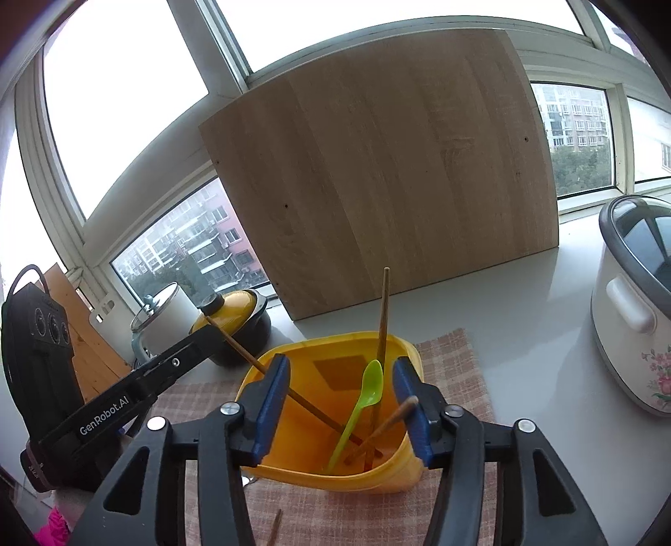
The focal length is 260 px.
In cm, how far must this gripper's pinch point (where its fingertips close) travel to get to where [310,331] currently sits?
33.8

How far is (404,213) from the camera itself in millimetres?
375

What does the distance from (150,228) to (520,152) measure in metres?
0.848

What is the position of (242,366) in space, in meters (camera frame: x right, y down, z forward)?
(-0.179, 0.140, 0.447)

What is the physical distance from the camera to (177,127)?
13.57 inches

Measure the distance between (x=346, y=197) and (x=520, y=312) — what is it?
1.017ft

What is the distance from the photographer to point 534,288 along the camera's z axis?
31.9cm

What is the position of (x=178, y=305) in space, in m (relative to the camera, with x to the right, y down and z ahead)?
(-0.358, 0.030, 0.502)

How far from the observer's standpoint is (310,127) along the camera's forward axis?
0.322 m

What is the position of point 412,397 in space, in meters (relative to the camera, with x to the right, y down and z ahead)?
(0.029, 0.040, 0.090)

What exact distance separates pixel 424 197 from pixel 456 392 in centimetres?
27.7

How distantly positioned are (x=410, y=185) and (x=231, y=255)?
453mm

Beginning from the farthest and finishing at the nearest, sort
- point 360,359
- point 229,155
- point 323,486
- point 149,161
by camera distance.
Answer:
point 149,161 > point 229,155 > point 360,359 > point 323,486

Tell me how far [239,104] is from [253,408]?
16.64 inches

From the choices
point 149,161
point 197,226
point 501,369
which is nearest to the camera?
point 501,369

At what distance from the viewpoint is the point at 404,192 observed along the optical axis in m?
0.357

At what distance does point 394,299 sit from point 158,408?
1.822 feet

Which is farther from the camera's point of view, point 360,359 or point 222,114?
point 222,114

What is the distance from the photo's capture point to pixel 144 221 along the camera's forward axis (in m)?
0.486

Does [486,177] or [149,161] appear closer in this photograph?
[486,177]

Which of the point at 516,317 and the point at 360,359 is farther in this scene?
the point at 516,317

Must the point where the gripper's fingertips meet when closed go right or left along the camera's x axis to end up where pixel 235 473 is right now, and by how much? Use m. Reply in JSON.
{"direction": "left", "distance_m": 0.030}

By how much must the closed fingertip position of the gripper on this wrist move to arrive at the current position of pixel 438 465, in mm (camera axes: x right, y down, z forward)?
(31, 19, -65)

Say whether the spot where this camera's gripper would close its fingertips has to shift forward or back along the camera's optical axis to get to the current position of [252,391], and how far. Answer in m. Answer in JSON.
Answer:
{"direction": "back", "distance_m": 0.038}

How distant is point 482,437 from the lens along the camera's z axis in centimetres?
6.2

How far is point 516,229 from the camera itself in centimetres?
35.6

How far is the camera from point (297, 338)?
0.456 meters
